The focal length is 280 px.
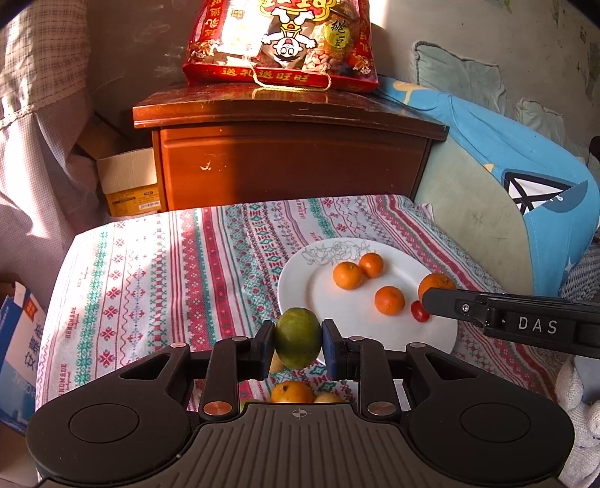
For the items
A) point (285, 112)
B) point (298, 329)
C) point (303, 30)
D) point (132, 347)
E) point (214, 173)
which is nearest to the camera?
point (298, 329)

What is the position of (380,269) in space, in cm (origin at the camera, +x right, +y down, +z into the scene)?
(9.3, 1.2, 32.2)

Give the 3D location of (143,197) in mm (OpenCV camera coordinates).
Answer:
(-316, -124, 488)

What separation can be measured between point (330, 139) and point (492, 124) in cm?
26.0

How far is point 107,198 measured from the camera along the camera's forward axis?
1.497 ft

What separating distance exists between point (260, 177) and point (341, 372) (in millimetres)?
350

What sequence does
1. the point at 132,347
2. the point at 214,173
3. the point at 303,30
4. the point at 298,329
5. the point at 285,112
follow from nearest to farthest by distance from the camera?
the point at 298,329, the point at 132,347, the point at 285,112, the point at 214,173, the point at 303,30

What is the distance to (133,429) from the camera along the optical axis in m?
0.047

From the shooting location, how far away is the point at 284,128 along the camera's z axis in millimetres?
356

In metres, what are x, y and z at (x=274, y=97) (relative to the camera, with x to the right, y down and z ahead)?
(-0.036, -0.220, 0.335)

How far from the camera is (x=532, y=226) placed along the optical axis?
285 millimetres

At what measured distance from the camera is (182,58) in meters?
0.541

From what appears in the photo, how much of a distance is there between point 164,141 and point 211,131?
0.220ft

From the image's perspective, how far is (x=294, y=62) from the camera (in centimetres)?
45.4

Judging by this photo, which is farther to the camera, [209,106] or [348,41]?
[348,41]

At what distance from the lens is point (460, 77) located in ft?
1.850

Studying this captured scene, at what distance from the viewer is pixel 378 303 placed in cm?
28.7

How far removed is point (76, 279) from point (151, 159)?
0.271 metres

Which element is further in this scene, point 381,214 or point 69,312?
point 381,214

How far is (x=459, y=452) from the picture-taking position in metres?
0.041

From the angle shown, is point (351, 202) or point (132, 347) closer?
point (132, 347)

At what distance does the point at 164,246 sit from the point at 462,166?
475 mm

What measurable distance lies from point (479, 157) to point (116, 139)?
2.576 feet
